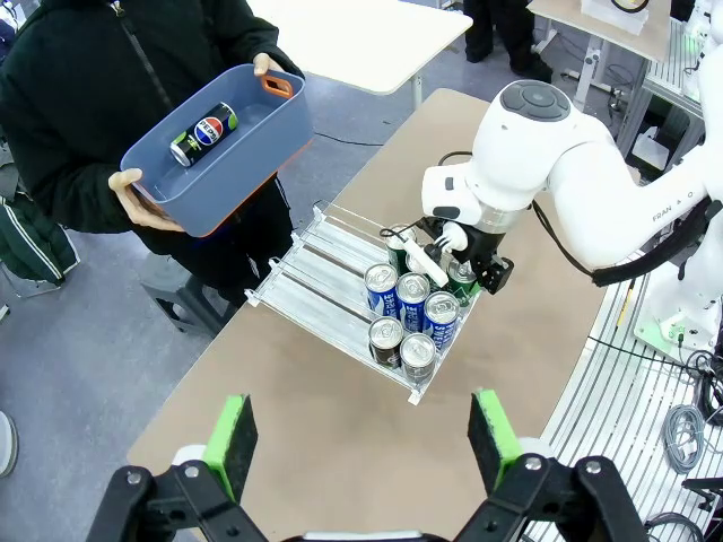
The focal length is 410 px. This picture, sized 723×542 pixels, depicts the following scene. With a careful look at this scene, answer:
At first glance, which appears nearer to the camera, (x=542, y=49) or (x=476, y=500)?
(x=476, y=500)

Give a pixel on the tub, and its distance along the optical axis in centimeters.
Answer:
(277, 141), 57.3 centimeters

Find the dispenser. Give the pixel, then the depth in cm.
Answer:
(322, 264), 80.0 cm

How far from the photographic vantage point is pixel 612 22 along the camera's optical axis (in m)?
1.206

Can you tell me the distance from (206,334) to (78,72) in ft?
4.660

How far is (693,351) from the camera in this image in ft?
2.320

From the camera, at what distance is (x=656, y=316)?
766 millimetres

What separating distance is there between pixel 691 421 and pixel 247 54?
123.5 centimetres

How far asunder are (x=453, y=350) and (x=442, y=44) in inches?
40.03

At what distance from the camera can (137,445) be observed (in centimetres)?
65.7

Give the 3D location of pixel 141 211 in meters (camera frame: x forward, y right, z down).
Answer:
(0.540, -0.331, -0.091)

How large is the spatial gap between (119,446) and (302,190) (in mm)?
1601

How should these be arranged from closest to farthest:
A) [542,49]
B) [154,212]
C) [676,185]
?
[676,185] < [154,212] < [542,49]

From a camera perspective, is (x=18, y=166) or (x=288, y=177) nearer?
(x=18, y=166)

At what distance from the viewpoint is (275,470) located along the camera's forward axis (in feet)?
2.039

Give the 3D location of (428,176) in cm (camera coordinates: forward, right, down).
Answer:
(48.3, 8.0, -11.8)

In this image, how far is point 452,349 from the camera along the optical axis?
69.3 cm

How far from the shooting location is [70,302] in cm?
193.2

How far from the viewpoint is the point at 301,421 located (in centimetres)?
66.0
